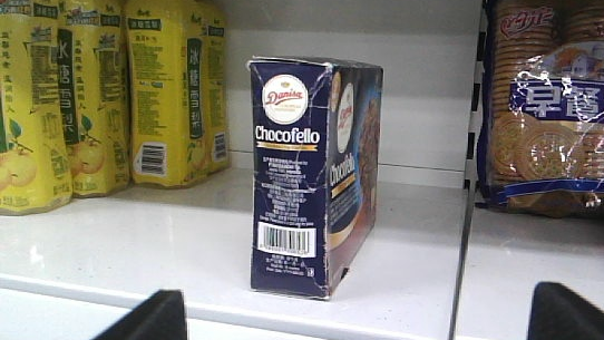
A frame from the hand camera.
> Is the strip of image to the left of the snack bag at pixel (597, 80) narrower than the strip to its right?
No
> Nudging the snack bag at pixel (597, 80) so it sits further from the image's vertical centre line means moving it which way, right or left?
Right
